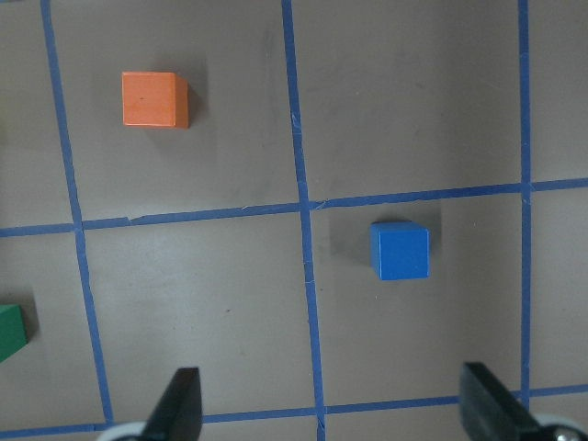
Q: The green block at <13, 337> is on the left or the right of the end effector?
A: left
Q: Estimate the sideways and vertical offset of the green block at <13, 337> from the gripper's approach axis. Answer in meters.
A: 0.32 m to the left; 0.10 m down
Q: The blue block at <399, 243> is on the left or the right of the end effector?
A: right
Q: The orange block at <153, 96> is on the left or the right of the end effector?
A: left
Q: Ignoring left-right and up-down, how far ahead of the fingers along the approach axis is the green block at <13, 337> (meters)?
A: 0.29 m
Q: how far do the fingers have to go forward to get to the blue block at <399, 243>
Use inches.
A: 10 in
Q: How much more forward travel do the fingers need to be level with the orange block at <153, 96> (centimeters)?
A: 25 cm
